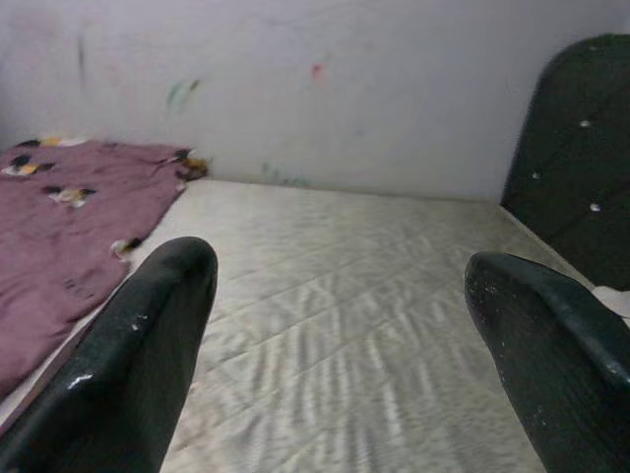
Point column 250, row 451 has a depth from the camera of five hundred five millimetres.
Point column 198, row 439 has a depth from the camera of five hundred thirteen millimetres.
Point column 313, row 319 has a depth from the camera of seven hundred fifty-three millimetres.
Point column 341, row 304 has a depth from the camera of eight hundred six millimetres.
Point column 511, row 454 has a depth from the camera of five hundred forty millimetres.
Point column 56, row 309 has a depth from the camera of six hundred seventy-nine millimetres.
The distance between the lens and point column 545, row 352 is seventy-one millimetres.
